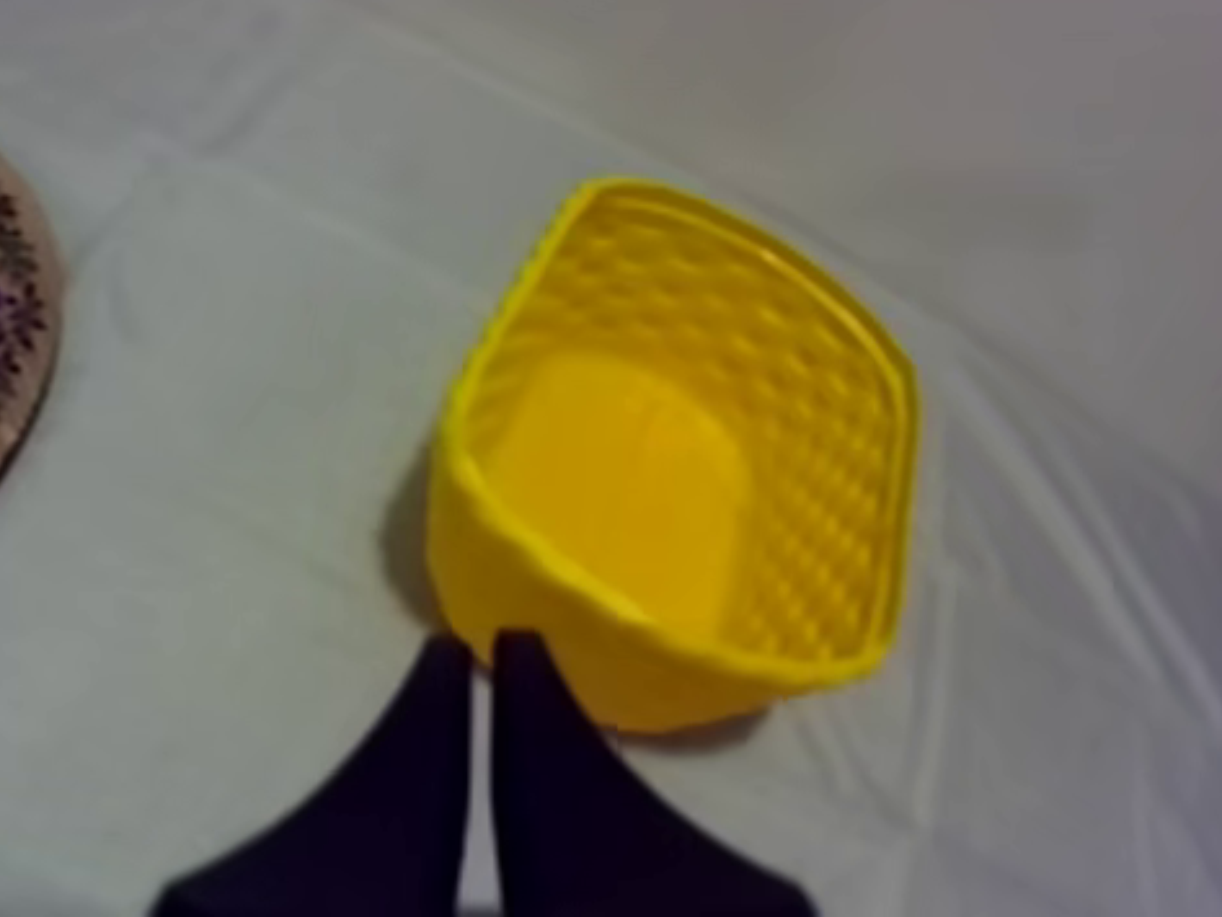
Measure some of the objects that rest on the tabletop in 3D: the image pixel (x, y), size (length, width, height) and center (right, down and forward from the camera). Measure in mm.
1. yellow plastic basket: [678, 450]; [216, 180, 106]; [24, 4, 412] mm

